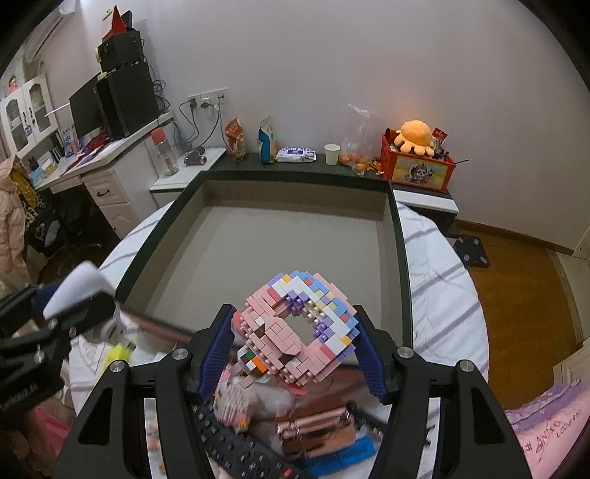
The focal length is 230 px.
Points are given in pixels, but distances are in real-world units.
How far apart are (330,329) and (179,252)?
0.26 meters

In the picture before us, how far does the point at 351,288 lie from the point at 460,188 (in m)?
1.30

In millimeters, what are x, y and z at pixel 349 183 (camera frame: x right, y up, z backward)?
(77, 91, -286)

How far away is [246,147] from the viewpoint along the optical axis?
1.10 metres

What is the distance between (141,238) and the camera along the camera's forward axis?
310 millimetres

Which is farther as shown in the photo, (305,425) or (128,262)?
(128,262)

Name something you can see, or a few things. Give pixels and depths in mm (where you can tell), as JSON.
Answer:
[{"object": "box floor", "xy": [295, 240], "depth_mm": 285}, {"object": "black remote", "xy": [240, 453]}, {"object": "paper cup", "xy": [332, 153], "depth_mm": 967}, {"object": "red crate", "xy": [420, 168], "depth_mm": 806}]

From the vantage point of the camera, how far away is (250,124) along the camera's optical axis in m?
1.02

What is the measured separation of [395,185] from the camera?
0.89 m

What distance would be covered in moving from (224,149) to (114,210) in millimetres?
683

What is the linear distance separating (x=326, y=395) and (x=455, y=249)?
4.442 ft

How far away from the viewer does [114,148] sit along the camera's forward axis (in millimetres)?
691

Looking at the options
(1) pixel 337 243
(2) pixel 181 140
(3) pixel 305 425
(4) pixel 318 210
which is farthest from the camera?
(2) pixel 181 140

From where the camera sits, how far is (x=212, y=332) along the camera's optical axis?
8.6 cm

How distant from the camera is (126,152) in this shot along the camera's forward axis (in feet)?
2.51

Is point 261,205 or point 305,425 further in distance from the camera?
point 261,205

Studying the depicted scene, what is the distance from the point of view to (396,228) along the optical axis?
226mm

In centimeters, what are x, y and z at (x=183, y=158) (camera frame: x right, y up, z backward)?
(-60.2, 53.0, -110.6)
